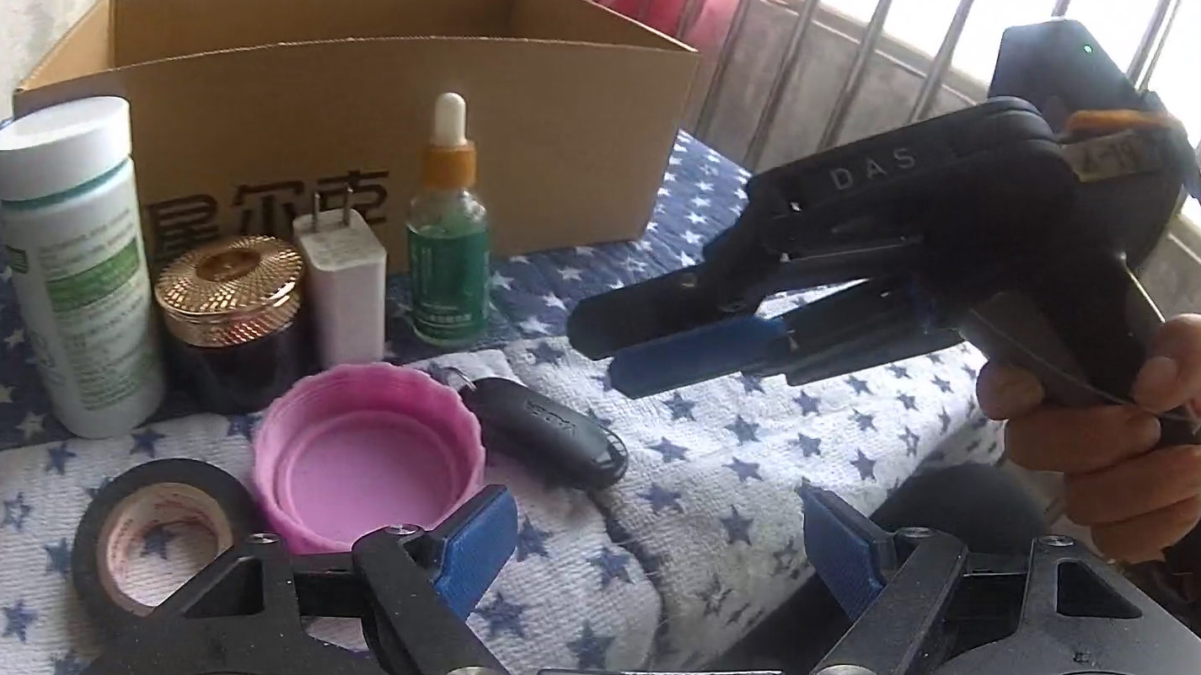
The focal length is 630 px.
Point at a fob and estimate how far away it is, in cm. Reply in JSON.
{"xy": [525, 425], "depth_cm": 20.2}
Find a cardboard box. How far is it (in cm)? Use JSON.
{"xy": [268, 87], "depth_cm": 17.7}
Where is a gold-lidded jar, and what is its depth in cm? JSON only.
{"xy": [230, 300], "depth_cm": 16.7}
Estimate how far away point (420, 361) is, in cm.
23.3
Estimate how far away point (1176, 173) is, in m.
0.125
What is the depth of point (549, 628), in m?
0.164
